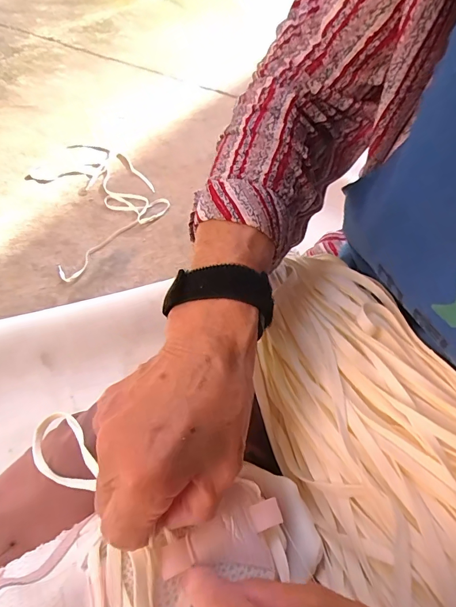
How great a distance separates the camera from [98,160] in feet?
3.850

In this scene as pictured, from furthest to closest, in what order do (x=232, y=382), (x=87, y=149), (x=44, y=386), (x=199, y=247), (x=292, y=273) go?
1. (x=87, y=149)
2. (x=44, y=386)
3. (x=292, y=273)
4. (x=199, y=247)
5. (x=232, y=382)

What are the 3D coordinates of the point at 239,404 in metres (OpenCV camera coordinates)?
(0.006, 0.051, 0.194)

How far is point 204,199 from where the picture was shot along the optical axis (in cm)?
24.4

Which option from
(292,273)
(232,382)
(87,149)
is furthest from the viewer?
(87,149)

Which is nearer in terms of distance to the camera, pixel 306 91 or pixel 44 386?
pixel 306 91

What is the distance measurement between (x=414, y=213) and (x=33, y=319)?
69.5cm

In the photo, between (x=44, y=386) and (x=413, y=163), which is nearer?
(x=413, y=163)

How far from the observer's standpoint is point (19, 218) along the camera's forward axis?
101.7cm

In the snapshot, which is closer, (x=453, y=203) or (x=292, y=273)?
(x=453, y=203)

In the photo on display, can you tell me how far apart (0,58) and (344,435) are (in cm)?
241.6

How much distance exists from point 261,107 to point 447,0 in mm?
106

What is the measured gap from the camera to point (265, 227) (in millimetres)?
230

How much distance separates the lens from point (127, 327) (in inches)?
28.05

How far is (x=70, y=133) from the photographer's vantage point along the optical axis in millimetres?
1322

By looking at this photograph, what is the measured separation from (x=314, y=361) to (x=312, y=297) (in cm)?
5.0

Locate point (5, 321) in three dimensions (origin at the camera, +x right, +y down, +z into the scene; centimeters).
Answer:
(-42.5, 3.4, 72.2)

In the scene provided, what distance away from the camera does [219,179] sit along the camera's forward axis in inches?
9.60

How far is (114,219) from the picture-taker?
1000mm

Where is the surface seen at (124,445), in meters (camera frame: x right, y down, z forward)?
(-0.048, 0.065, 0.174)

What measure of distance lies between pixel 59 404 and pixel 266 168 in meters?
0.596

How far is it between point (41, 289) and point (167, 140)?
26.31 inches

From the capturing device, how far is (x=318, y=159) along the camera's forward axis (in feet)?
0.925
